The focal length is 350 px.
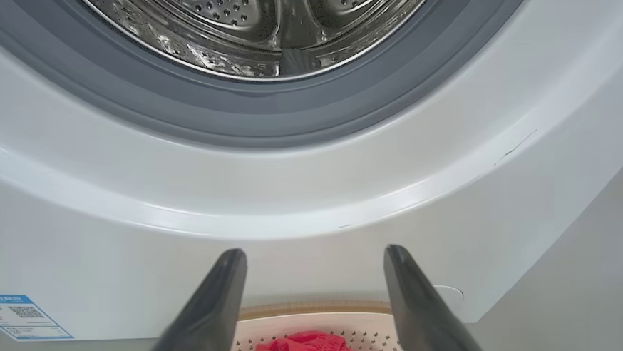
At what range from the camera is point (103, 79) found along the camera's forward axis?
0.200 meters

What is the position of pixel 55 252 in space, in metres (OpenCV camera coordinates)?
(-0.206, 0.062, 0.278)

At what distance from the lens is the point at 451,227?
0.289 metres

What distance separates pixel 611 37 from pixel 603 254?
56.2 cm

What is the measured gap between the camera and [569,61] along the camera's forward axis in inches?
8.03

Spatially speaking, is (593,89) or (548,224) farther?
(548,224)

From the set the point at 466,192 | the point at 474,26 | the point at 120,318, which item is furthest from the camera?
the point at 120,318

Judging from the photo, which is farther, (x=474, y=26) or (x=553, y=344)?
(x=553, y=344)

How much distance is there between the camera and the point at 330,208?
28.5 cm

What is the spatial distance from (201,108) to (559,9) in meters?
0.214

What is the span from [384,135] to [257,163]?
92 mm

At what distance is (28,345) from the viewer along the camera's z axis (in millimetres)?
414

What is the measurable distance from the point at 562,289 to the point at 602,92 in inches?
17.66

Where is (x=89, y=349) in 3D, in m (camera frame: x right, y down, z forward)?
(-0.271, 0.213, 0.414)

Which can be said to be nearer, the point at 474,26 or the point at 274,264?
the point at 474,26

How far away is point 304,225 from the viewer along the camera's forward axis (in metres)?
0.286

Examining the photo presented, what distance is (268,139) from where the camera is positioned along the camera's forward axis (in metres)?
0.237

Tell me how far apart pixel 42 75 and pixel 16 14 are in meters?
0.032

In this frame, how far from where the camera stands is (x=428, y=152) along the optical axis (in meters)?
0.252

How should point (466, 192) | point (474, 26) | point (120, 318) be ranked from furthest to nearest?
point (120, 318)
point (466, 192)
point (474, 26)

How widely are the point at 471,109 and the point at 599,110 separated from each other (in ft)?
0.260

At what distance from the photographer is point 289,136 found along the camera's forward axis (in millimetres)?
236

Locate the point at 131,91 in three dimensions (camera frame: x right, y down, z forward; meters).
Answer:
(-0.105, -0.049, 0.208)
